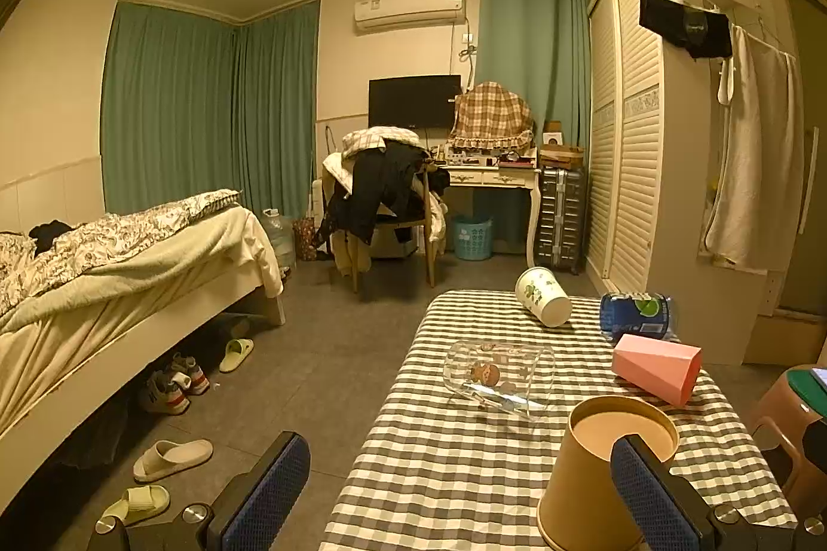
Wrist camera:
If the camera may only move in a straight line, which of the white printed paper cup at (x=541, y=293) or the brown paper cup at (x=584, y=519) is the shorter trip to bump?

The brown paper cup

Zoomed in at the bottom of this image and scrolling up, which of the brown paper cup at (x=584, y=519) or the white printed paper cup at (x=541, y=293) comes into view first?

The brown paper cup

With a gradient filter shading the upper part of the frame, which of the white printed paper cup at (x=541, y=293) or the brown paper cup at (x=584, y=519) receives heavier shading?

The white printed paper cup

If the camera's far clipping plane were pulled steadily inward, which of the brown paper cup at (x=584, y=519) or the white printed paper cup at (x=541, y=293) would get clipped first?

The white printed paper cup

